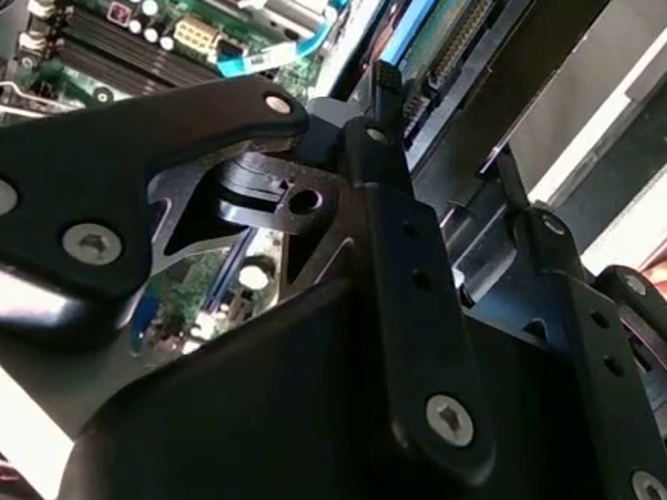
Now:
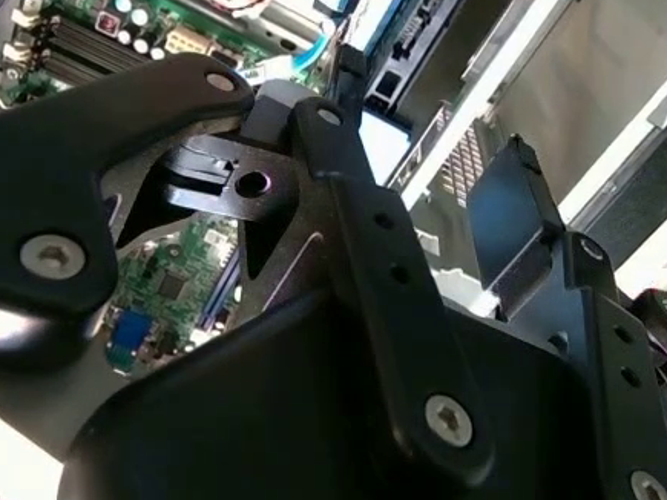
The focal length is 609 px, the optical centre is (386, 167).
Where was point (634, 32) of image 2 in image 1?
[618, 18]
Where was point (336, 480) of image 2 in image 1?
on the gripper
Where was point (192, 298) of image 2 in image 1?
[198, 281]
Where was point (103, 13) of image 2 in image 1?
[115, 3]
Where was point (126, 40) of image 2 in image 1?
[137, 29]
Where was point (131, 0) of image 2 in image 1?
out of view
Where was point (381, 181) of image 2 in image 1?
hidden
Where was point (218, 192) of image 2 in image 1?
moved
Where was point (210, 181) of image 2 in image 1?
moved
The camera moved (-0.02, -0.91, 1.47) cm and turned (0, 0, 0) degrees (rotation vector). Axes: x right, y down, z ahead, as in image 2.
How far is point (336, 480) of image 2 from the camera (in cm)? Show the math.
Match in image 1: it moves with the camera, so can't triangulate
Depth by eye ≈ 6.0 cm
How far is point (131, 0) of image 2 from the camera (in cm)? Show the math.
Match in image 1: out of view, so can't triangulate
Depth by eye ≈ 30.3 cm
